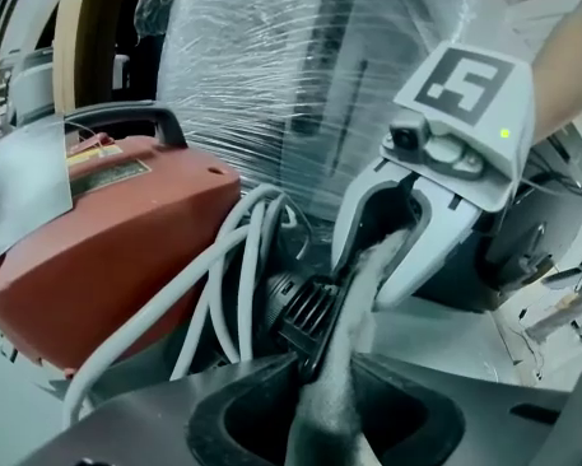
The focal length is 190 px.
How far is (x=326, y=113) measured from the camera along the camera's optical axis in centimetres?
34.4

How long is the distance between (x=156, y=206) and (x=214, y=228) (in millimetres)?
34

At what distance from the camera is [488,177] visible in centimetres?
8.4

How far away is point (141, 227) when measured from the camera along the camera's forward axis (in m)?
0.07

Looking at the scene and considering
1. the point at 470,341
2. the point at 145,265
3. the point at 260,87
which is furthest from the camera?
the point at 470,341

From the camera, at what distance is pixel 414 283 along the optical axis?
10.0 centimetres

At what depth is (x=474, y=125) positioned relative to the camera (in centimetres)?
7.6

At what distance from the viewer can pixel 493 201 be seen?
0.08 meters

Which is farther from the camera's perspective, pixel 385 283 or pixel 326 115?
pixel 326 115

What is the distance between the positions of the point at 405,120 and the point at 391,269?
10.1 centimetres

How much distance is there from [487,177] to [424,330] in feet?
2.54

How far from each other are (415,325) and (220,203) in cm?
81.8

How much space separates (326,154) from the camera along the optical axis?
0.39 m

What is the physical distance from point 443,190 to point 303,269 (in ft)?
0.35

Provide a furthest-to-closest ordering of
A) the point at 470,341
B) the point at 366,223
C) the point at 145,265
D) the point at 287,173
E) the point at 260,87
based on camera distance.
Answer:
the point at 470,341 → the point at 287,173 → the point at 260,87 → the point at 366,223 → the point at 145,265

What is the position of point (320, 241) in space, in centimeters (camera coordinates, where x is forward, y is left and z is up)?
(52.1, -8.0, -2.2)

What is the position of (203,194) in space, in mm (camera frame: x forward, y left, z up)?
(93, 43, 20)

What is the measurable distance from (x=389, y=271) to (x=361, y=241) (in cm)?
4.5

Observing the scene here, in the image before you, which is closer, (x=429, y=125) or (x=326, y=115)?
(x=429, y=125)

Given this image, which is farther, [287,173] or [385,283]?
[287,173]

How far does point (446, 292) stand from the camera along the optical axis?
2.076 feet

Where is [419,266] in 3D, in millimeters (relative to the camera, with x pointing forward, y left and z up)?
(100, -78, -19)

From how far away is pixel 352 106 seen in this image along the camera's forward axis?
0.33m
